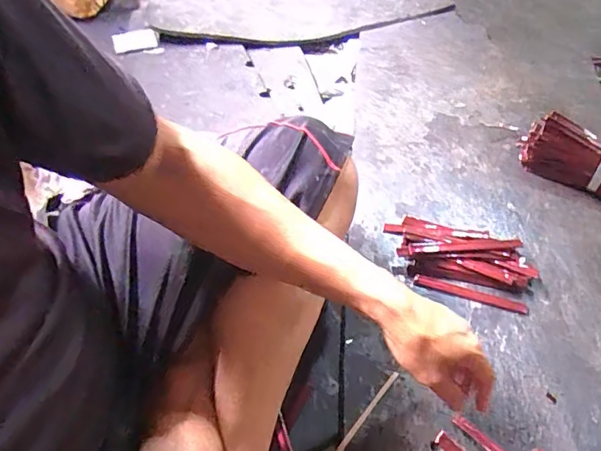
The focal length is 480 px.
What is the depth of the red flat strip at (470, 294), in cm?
61.6
